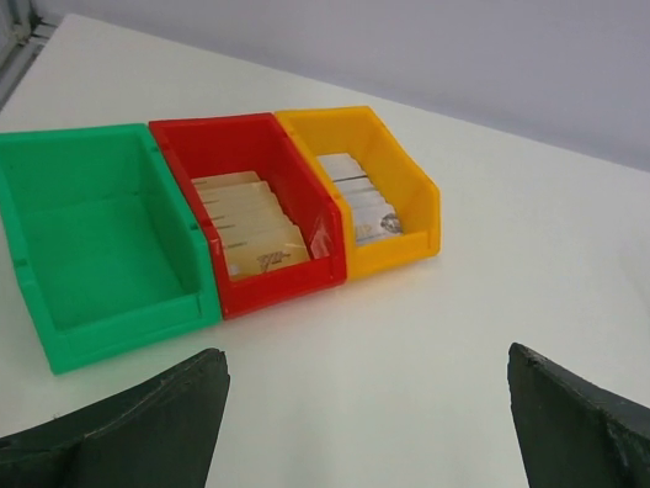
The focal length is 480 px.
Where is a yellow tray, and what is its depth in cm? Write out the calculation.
Position in the image: (351, 130)
Edge pixels: (338, 108), (405, 263)
Span in the image = sqrt((405 - 338)**2 + (263 - 108)**2) = 169 px
Physical span ~ 18.4 cm
Distance = focal length * physical span / span in the image = 480 * 18.4 / 169 = 52.3 cm
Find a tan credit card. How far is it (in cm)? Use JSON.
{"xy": [261, 253], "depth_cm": 43.7}
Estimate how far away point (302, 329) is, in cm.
43.3
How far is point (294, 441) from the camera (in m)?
0.37
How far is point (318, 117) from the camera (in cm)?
49.9
